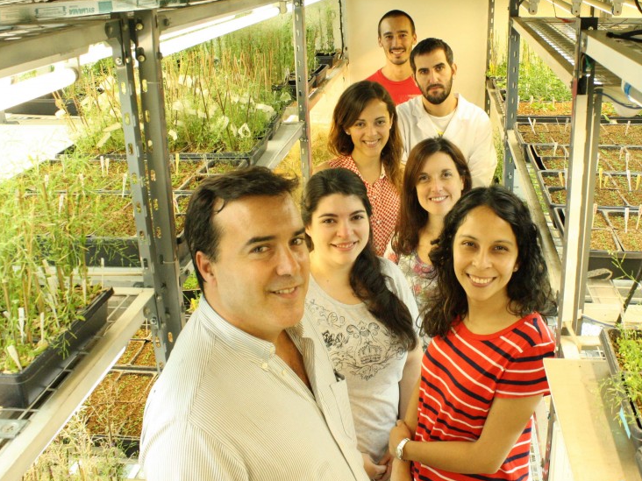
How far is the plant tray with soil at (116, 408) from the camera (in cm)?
229.5
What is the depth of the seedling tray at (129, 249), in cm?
191.9
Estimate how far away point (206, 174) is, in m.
2.723
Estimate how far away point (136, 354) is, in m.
2.623
